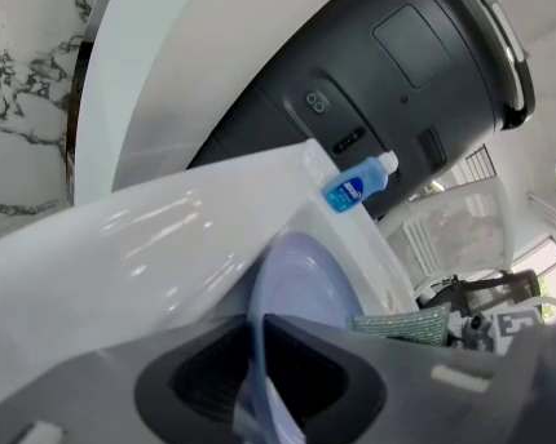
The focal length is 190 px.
Query: So how far away from us is the surface at <75, 222> in this picture (centimeters)? Reply in plain English.
Result: The camera depth at the surface at <75, 222> is 4.4 centimetres.
Query: Not the pixel distance, the real one: how far is the surface at <418, 196> from the surface at <230, 274> (centimeters)? Reply in plain English.
Result: Measured point to point, the surface at <418, 196> and the surface at <230, 274> are 76.3 centimetres apart.
Query: Which one's nearer, the surface at <234, 57> or the surface at <230, 274>? Reply in plain English.
Result: In the depth comparison of the surface at <234, 57> and the surface at <230, 274>, the closer one is the surface at <230, 274>.
Query: Please estimate how far the surface at <234, 57> lies from the surface at <307, 132>. (Unit: centimeters) Reply in plain English.
Result: The direct distance between the surface at <234, 57> and the surface at <307, 132> works out to 23.2 centimetres.
Query: What's the distance from my viewpoint to the surface at <338, 194> (centimeters)? Reply in plain English.
Result: The depth of the surface at <338, 194> is 28.5 centimetres.
Query: 70 centimetres: is the surface at <307, 132> farther than that from the camera? True or false?
Result: False.
